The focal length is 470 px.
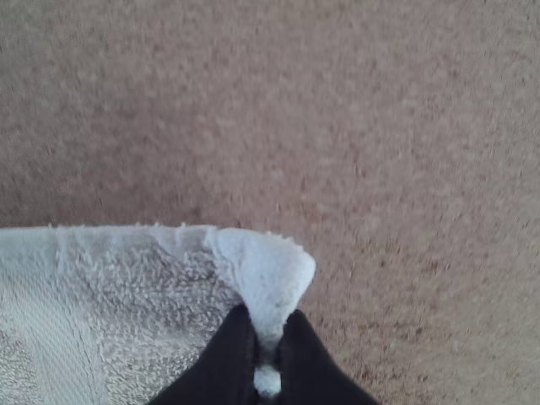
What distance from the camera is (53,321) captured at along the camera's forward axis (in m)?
0.108

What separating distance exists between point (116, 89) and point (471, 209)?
0.095m

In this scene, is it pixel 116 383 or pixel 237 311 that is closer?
pixel 237 311

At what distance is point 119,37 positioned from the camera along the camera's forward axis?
10.4 centimetres

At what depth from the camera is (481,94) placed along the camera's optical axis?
0.346ft

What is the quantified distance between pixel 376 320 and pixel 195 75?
76 millimetres

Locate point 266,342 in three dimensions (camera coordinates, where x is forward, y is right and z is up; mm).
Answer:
(87, -2, -25)

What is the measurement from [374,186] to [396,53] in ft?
0.110

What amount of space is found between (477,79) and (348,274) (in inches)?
2.39

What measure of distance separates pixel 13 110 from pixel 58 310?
5.6 centimetres

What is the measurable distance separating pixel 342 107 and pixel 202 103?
0.033m

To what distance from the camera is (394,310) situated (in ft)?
0.376

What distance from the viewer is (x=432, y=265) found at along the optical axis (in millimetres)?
113

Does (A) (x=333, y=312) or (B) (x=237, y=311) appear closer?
(B) (x=237, y=311)

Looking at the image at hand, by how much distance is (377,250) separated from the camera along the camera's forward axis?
0.112 meters

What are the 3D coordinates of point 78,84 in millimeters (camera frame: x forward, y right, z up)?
(106, -51, 33)

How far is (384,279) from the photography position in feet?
0.372

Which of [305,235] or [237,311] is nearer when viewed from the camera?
[237,311]

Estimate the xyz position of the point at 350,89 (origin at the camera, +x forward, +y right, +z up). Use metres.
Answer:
(0.106, 0.018, 0.029)

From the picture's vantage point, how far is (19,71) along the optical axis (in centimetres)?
10.5

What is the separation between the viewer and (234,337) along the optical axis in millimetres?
76
